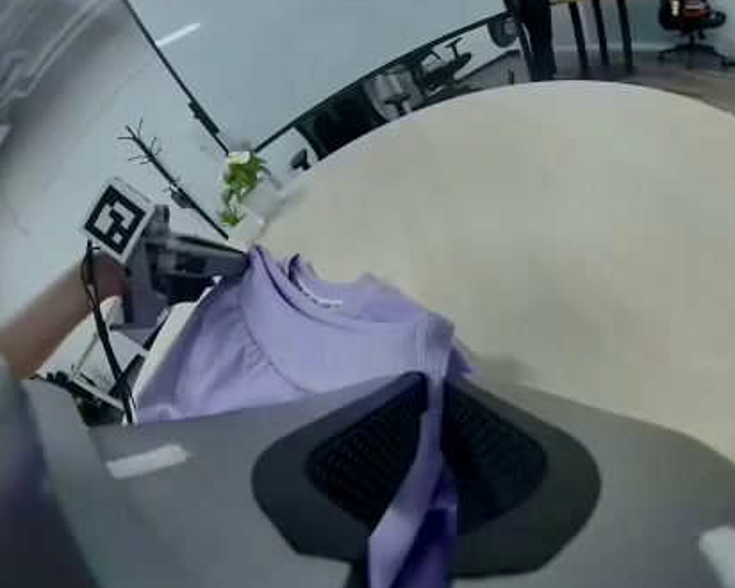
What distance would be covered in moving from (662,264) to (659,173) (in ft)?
0.30

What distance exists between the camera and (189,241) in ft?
1.05

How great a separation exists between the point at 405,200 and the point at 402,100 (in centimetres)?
111.4

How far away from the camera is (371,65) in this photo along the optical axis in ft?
2.40

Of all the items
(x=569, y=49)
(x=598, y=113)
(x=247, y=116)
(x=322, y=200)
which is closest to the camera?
(x=598, y=113)

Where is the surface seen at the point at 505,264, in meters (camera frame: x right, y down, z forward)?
(0.093, -0.018, 0.166)

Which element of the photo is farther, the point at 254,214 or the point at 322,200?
the point at 254,214

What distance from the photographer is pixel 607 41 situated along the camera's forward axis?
125.4cm

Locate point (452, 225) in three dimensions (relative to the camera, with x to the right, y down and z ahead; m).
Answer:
(0.073, -0.060, 0.222)

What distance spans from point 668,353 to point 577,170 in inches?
6.59

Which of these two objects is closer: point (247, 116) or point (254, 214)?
point (254, 214)

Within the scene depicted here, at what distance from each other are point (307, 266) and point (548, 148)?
288 mm

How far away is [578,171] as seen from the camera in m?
0.16

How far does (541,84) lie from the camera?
28.5 cm

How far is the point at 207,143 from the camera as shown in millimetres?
2273

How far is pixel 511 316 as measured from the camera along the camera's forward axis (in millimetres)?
146

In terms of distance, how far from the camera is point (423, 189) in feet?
0.93

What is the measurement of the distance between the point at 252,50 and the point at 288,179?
2135 millimetres

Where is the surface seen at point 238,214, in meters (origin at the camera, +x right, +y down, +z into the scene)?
(-0.250, -0.141, 0.496)

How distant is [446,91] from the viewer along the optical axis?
89.54 inches

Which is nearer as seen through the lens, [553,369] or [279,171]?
[553,369]

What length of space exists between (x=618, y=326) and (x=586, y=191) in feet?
0.38

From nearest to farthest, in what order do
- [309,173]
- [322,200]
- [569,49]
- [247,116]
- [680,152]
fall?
[680,152]
[322,200]
[309,173]
[247,116]
[569,49]
